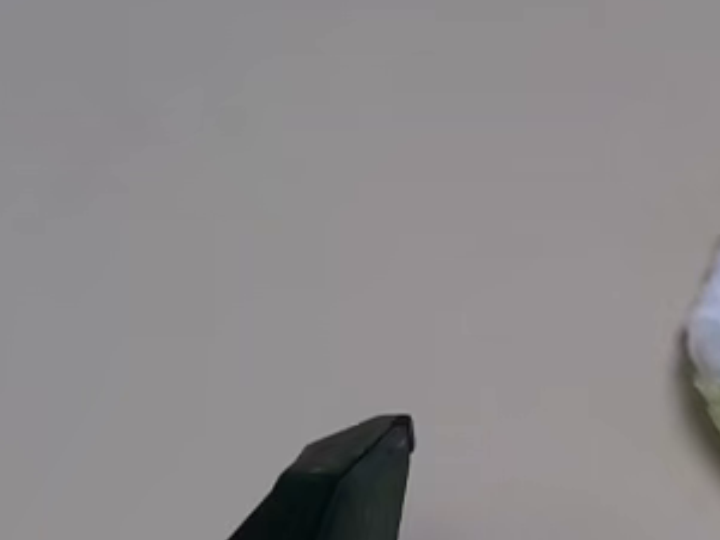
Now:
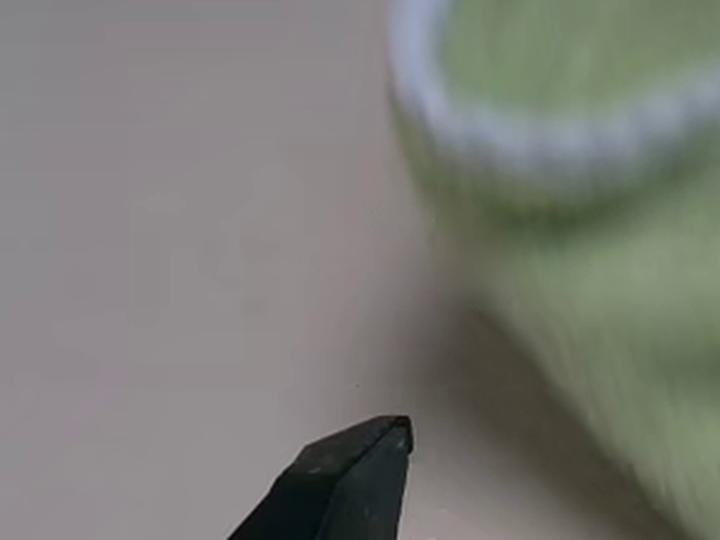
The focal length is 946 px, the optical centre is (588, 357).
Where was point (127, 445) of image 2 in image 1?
[110, 251]
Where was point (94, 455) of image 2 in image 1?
[80, 264]
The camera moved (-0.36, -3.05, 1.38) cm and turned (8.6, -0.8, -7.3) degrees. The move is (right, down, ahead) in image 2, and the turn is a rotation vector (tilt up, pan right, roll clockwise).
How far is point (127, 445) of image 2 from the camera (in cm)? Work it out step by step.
Match in image 1: (110, 251)
Lens distortion: small
Corrected for the turn = (110, 251) rotated by (-8.6, 0.8, 7.3) degrees = (139, 335)
Shift in y = 335 − 445 = -110 px
Pixels from centre = 335 − 357 = -22 px
Depth = (focal length × move down − pixels from centre × move ahead) / shift = (946 × (-3.05) − (-22) × 1.38) / (-110) = (-2885.3 − (-30.36)) / (-110) = -2854.94 / (-110) = 26.0 cm
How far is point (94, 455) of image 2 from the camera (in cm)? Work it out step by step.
Match in image 1: (80, 264)
Lens distortion: small
Corrected for the turn = (80, 264) rotated by (-8.6, 0.8, 7.3) degrees = (108, 344)
Shift in y = 344 − 455 = -111 px
Pixels from centre = 344 − 357 = -13 px
Depth = (focal length × move down − pixels from centre × move ahead) / shift = (946 × (-3.05) − (-13) × 1.38) / (-111) = (-2885.3 − (-17.94)) / (-111) = -2867.36 / (-111) = 25.8 cm
